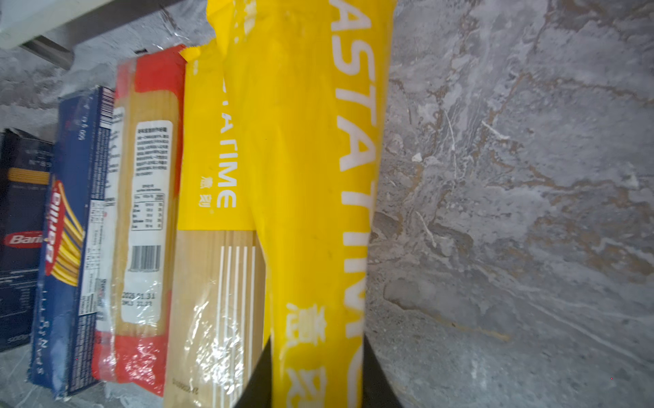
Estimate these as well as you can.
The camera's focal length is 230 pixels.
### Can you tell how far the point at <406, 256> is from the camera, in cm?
14.7

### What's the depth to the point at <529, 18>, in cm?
13.9

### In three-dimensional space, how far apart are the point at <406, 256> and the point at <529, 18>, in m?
0.155

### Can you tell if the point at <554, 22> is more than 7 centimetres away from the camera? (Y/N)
Y

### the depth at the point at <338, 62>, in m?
0.064

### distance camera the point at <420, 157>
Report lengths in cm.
15.1

